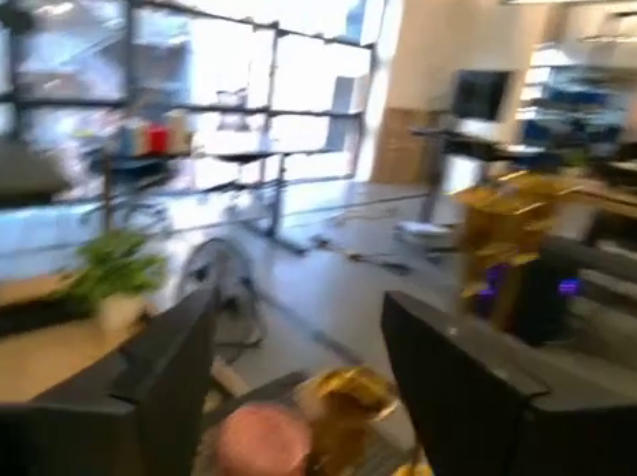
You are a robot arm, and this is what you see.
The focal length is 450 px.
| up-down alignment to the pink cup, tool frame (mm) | 189 down |
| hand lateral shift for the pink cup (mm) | 15 left |
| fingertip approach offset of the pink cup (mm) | 137 |
